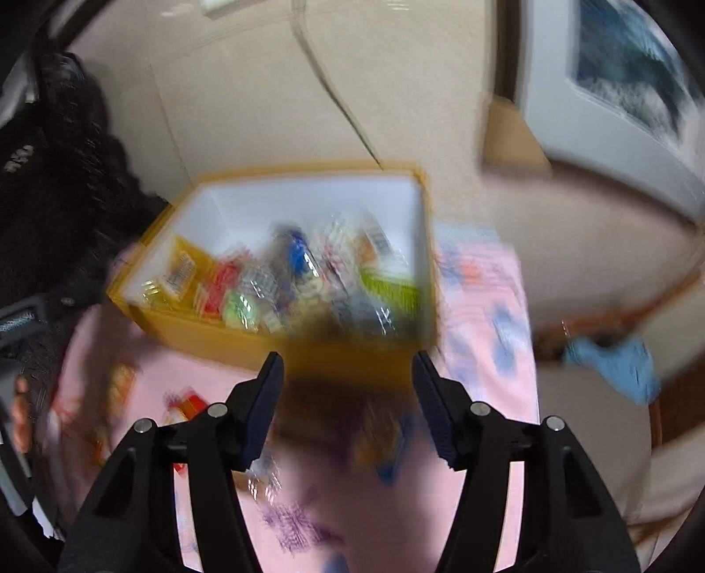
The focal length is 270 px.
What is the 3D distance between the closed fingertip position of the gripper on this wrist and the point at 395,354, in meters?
0.05

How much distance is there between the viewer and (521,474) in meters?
0.18

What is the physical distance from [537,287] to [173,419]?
27.07 inches

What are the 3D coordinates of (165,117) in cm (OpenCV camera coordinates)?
(-30.2, -28.0, 29.9)

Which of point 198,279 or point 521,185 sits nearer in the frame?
point 198,279

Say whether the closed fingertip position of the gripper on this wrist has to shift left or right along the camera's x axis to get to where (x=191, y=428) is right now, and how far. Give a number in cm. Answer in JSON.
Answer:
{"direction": "left", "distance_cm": 4.8}

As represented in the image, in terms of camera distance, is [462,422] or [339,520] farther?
[339,520]

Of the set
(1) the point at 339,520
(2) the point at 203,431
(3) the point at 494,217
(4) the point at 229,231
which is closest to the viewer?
(2) the point at 203,431

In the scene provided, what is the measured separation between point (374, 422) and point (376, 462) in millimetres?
41

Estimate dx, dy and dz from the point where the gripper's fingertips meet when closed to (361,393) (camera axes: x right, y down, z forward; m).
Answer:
(0.010, 0.067, 0.126)

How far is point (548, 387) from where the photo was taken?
444 millimetres

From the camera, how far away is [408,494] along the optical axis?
18.9 centimetres

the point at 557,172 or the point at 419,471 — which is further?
the point at 557,172

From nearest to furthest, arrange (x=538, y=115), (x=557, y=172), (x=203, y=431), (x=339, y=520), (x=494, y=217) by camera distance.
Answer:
(x=203, y=431), (x=339, y=520), (x=538, y=115), (x=557, y=172), (x=494, y=217)

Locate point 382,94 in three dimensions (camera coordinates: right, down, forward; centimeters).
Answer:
(4.0, -24.3, 27.5)

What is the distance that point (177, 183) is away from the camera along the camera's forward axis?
408 millimetres

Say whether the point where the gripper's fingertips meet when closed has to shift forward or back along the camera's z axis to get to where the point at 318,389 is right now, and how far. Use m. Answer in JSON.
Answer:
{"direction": "forward", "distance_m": 0.131}

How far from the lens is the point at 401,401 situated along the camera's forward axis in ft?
0.81

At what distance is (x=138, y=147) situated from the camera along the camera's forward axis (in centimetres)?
33.9

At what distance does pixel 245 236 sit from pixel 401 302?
0.936 feet

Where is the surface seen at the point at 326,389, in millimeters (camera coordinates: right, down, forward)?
(-24, 101, 260)

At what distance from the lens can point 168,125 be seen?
31.2cm

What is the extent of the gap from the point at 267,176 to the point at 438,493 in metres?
0.42

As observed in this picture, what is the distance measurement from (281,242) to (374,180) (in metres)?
0.14

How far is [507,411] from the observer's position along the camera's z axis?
0.22 m

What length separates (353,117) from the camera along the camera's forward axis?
1.002ft

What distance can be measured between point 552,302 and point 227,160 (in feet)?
2.49
